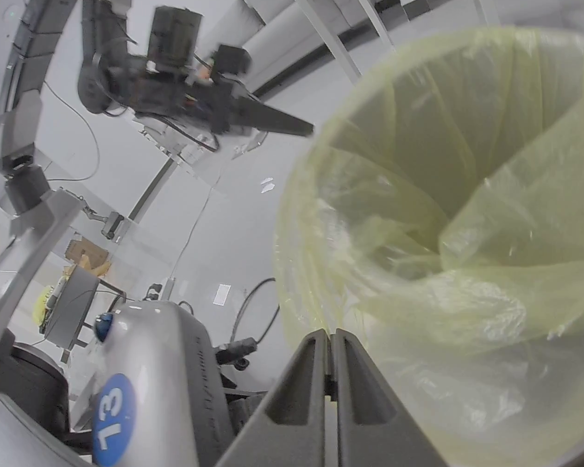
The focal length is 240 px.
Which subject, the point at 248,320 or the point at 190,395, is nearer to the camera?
the point at 190,395

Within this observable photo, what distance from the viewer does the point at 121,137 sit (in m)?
2.954

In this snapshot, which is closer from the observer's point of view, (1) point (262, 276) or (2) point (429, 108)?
(2) point (429, 108)

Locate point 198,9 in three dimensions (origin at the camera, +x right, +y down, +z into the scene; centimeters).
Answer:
(-97.7, -208.1, 165.2)

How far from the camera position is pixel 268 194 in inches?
30.35

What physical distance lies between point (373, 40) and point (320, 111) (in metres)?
0.682

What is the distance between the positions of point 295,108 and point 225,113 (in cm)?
99.9

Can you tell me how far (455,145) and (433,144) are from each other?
2.2 cm

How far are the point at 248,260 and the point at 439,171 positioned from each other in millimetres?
540

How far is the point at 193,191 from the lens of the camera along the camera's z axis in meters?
1.547

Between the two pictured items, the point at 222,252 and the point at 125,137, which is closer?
the point at 222,252

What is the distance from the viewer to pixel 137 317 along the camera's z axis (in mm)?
278

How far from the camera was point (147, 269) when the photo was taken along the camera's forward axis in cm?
136.1

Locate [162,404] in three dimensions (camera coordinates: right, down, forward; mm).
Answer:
(-120, 155, 181)

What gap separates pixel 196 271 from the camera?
2.718 feet

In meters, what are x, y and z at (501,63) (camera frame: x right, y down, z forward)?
(0.162, -0.132, 0.115)

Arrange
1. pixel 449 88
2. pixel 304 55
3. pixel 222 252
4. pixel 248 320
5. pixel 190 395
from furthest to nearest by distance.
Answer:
pixel 304 55 > pixel 222 252 > pixel 248 320 > pixel 190 395 > pixel 449 88

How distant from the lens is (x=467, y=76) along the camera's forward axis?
5.32 inches

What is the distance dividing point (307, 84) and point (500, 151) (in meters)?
1.325

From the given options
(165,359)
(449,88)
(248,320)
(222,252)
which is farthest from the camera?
(222,252)

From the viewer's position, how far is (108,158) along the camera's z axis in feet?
9.526

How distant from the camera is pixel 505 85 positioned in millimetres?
123

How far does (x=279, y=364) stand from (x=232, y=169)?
1012 millimetres
